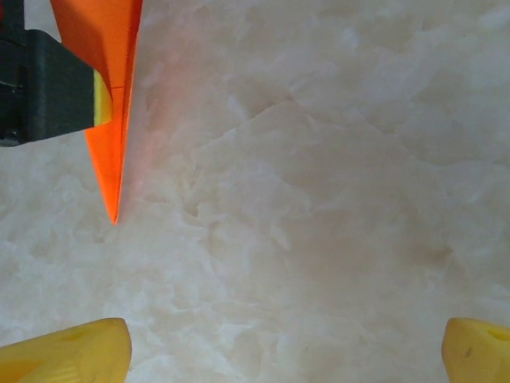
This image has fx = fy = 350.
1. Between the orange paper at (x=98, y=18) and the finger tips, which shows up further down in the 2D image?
the finger tips
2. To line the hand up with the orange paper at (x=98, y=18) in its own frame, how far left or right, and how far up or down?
left: 124 millimetres, up: 84 millimetres
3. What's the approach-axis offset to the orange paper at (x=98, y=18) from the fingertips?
194 millimetres
